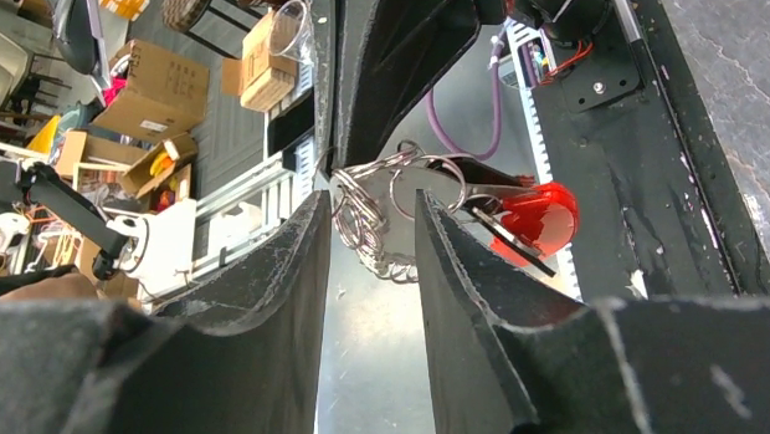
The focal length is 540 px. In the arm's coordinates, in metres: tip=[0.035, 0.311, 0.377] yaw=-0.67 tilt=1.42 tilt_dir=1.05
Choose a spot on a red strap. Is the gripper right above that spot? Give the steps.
Red strap: at (533, 217)
Going straight down, the gripper lands at: (717, 329)
Gap right in the image ~ 0.019 m, after correcting for the viewing angle (in raw pixels, the point is left of the landing spot)
Gap up in the image ~ 0.005 m
Image right, in the arm's axes = (cos(yaw), sin(yaw)) = (cos(-0.67), sin(-0.67)) = (0.784, -0.621)
Image up, in the arm's axes = (-sin(yaw), cos(yaw)) = (0.621, 0.784)
Move = gap right * image right + gap up * image up = 0.019 * (0.784, -0.621) + 0.005 * (0.621, 0.784) = (0.018, -0.008) m
Target = tip + move = (0.035, 0.311) + (0.018, -0.008) = (0.053, 0.303) m
Length of the move = sqrt(0.018**2 + (-0.008)**2) = 0.01970 m
Lined up (within 0.02 m)? 0.01970 < 0.02, so yes
